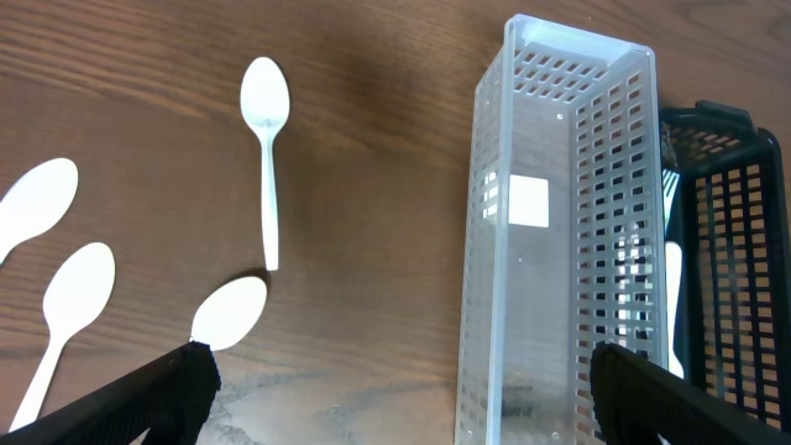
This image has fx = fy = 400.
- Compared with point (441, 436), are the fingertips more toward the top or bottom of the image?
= Top.
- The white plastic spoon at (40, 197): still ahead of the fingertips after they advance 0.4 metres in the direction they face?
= No.
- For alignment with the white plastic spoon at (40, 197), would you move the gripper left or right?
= left
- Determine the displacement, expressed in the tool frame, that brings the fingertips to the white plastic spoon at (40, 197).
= Left 0.254 metres, down 0.035 metres, forward 0.189 metres.
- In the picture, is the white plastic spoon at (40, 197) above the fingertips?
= Yes.
